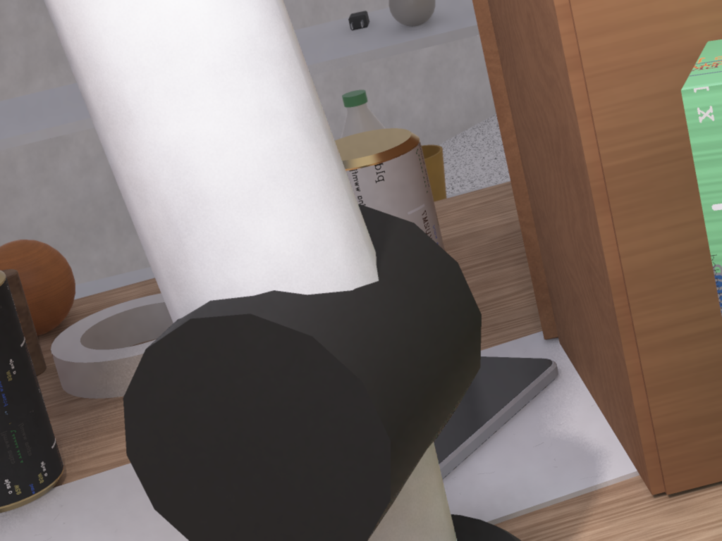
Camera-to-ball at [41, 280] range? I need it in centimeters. 125.7 cm
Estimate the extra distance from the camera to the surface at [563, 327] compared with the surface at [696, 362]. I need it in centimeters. 18.6 cm
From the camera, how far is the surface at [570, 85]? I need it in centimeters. 79.3 cm
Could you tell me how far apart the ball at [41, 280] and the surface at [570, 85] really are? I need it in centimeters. 56.0 cm
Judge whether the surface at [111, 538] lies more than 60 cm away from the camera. yes
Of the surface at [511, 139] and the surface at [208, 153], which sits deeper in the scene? the surface at [511, 139]
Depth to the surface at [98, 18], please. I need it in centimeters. 65.5 cm
